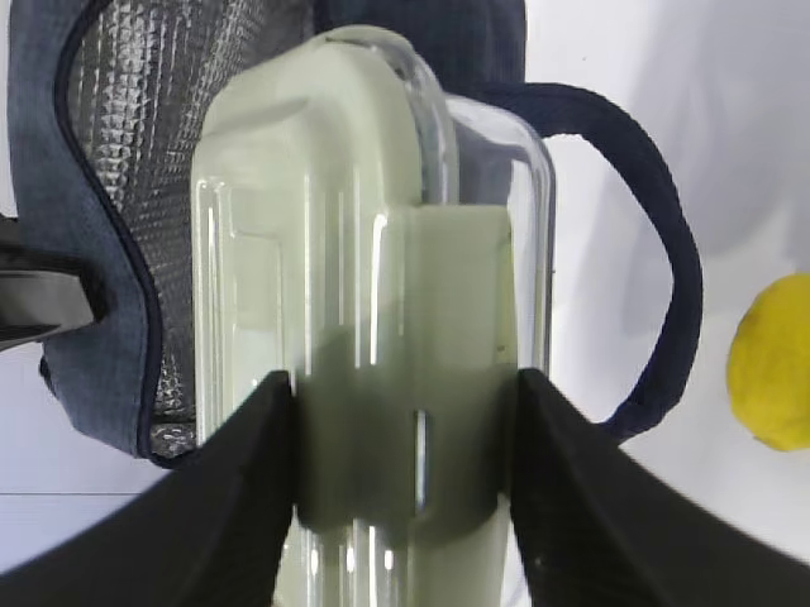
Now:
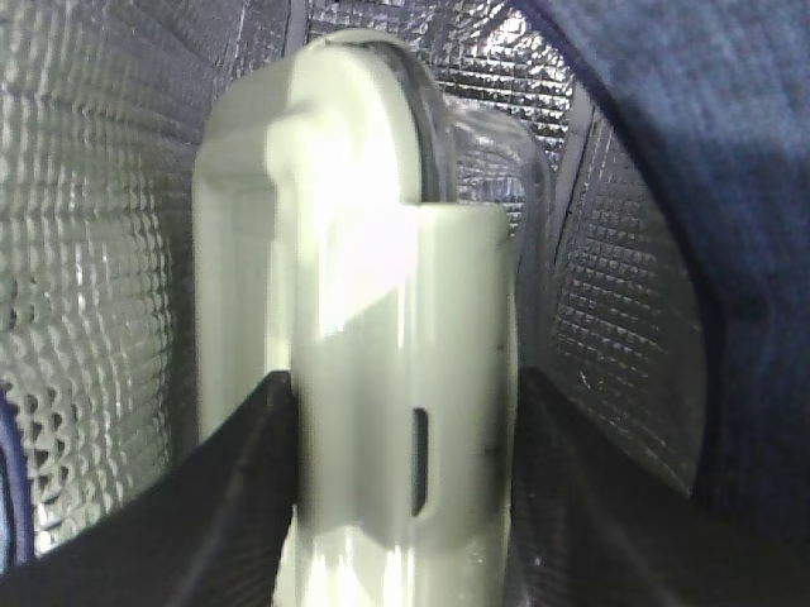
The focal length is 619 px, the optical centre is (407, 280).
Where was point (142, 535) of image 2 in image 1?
on the gripper
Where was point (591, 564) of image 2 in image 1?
on the gripper
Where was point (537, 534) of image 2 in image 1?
on the gripper
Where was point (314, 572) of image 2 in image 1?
moved
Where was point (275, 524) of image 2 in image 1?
on the gripper
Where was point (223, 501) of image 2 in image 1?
on the gripper
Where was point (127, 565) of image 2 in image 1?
on the gripper
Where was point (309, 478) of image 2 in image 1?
moved
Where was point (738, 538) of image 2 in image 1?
on the gripper
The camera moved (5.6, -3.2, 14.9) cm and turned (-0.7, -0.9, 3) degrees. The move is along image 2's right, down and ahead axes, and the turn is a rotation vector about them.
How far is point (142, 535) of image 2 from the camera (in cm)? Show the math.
Same point in image 1: it moves with the camera, so can't triangulate
Estimated depth ≈ 6.8 cm
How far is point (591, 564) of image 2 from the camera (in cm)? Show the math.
Same point in image 1: it moves with the camera, so can't triangulate
Estimated depth ≈ 7.2 cm
